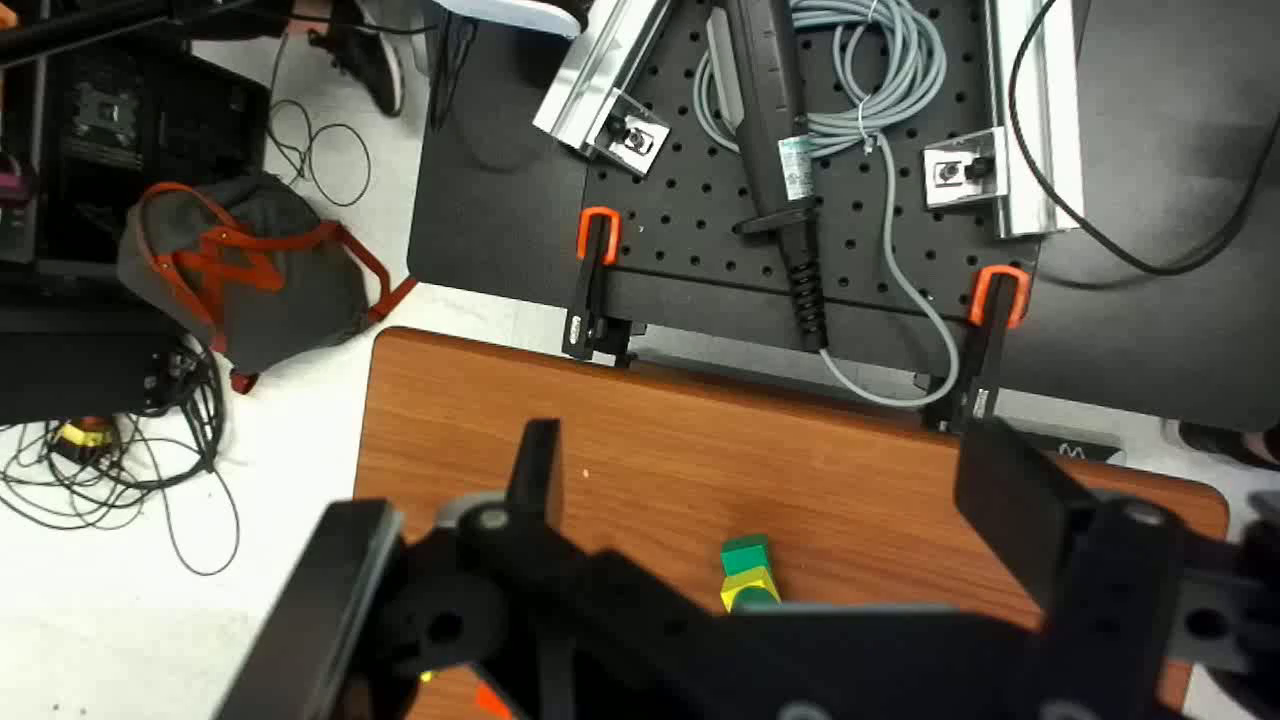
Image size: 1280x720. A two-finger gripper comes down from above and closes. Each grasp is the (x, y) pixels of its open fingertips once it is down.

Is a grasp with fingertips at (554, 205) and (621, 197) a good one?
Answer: No

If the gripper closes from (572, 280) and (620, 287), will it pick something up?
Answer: Yes

